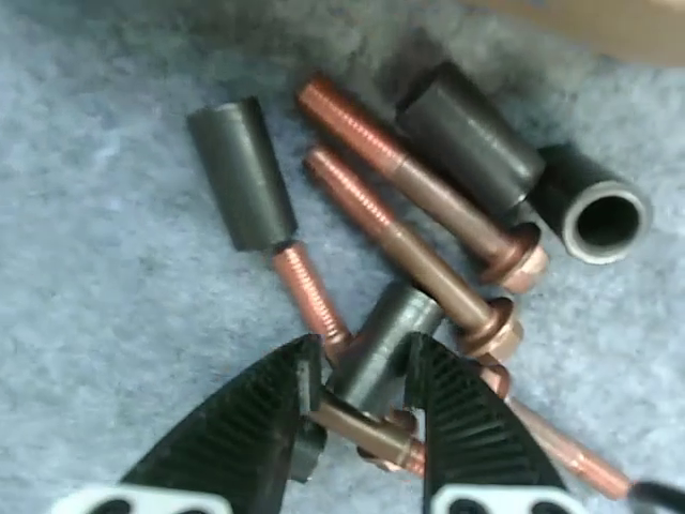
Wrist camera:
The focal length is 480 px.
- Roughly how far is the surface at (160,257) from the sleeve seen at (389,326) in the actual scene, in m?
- 0.065 metres.
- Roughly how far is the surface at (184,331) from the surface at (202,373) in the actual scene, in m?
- 0.015 metres.
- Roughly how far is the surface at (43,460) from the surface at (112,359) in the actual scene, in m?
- 0.051 metres.
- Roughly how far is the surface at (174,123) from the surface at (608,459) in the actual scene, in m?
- 0.162 metres.
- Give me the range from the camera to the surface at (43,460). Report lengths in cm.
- 16.0 centimetres.
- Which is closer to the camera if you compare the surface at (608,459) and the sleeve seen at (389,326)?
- The sleeve seen at (389,326).
